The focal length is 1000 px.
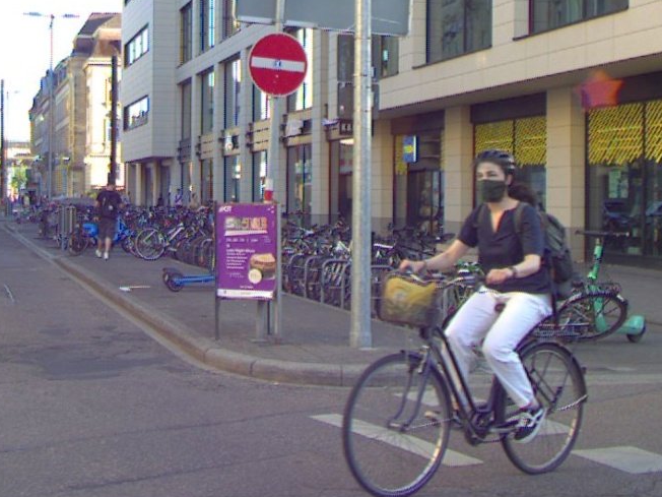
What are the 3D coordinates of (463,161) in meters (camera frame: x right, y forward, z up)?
(3.37, 27.51, 2.25)

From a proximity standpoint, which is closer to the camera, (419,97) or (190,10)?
(419,97)

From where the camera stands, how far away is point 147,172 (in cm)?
7201

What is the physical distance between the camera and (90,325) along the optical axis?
11.3 metres

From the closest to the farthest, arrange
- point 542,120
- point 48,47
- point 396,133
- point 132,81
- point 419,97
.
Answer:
1. point 542,120
2. point 419,97
3. point 396,133
4. point 48,47
5. point 132,81

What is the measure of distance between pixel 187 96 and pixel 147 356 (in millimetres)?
52859

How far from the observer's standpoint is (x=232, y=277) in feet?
30.9

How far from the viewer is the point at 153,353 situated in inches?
377

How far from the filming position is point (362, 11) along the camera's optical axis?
9260 mm

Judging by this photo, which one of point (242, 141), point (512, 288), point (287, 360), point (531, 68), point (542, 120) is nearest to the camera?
point (512, 288)

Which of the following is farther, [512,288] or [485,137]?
[485,137]

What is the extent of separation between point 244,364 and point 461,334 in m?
3.51

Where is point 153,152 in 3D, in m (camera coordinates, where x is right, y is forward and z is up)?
(-11.49, 63.77, 5.92)

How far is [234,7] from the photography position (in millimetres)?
9536

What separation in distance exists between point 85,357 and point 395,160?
2340cm

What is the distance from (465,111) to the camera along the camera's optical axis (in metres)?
27.4

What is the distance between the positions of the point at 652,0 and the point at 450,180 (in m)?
10.2

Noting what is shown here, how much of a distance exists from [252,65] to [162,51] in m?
52.6

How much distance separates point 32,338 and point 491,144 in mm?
17997

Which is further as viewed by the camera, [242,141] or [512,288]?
[242,141]

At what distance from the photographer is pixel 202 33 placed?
182ft

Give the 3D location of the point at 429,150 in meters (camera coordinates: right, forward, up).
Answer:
(2.71, 29.64, 2.72)

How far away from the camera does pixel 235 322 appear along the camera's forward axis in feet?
35.2
